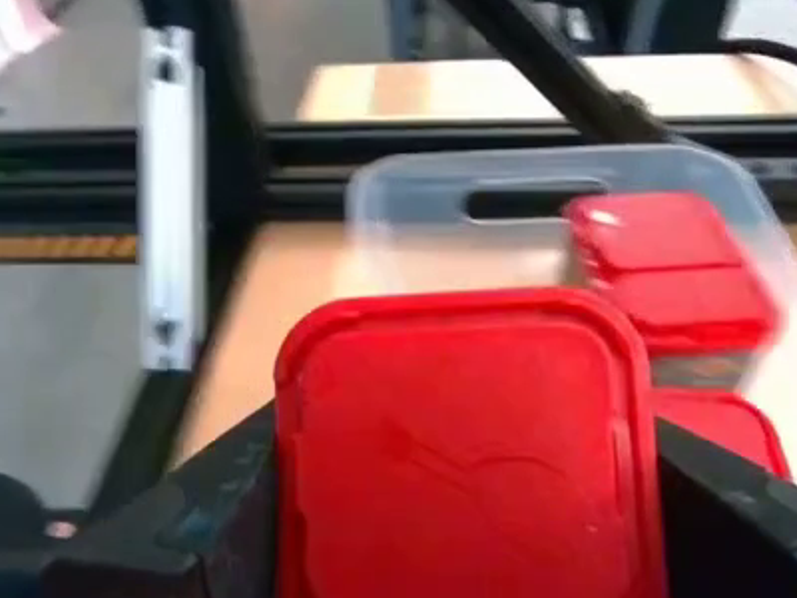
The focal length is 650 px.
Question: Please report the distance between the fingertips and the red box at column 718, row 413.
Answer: 80 mm

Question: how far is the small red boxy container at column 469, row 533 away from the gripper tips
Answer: 34 mm

